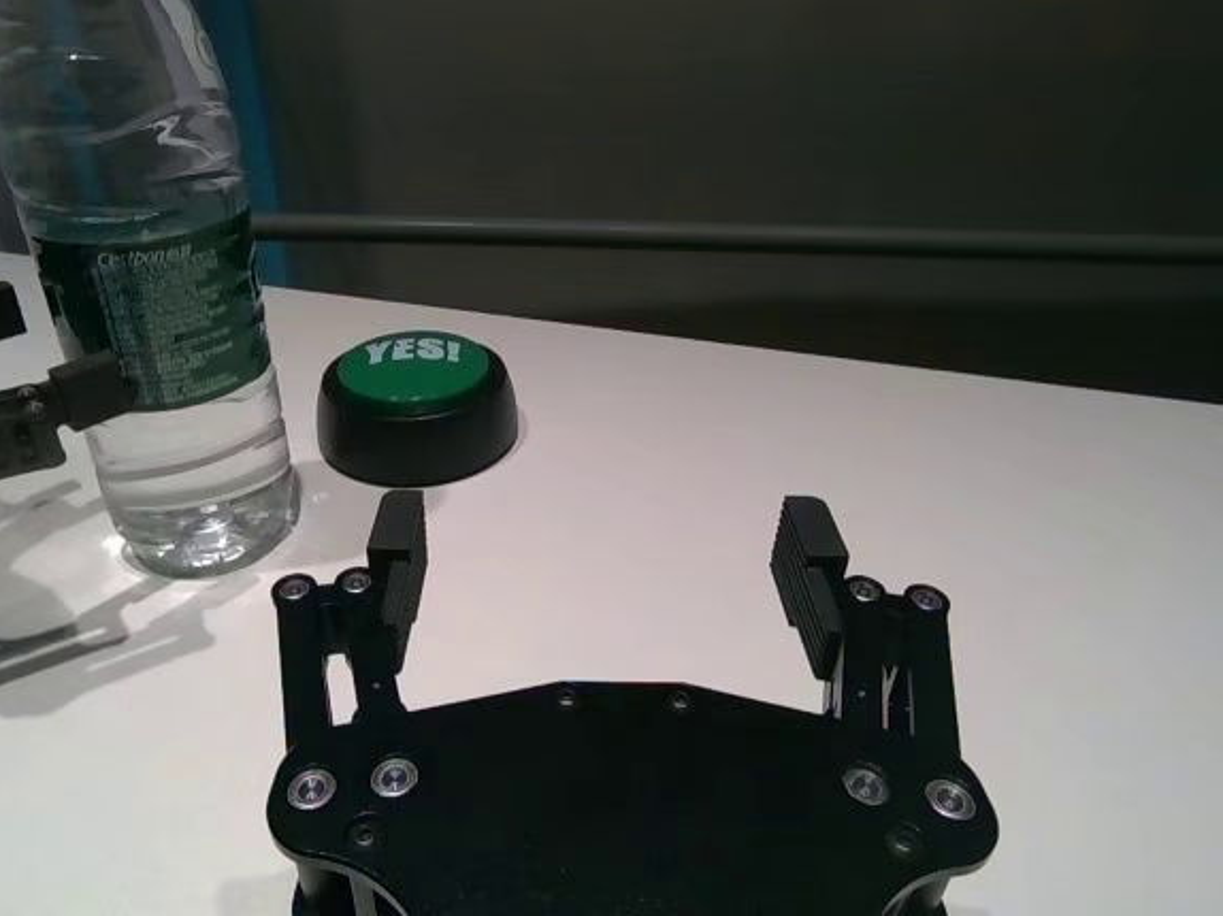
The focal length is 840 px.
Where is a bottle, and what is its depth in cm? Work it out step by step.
Position in the image: (111, 122)
Edges: (33, 249), (246, 206)
Size in pixels = √((246 - 33)² + (249 - 206)²) = 217 px
True size ≈ 5.9 cm
Distance = focal length · true size / size in pixels = 840 · 5.9 / 217 = 22.8 cm
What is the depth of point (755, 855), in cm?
9.6
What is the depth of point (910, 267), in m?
0.883
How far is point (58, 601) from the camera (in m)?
0.282
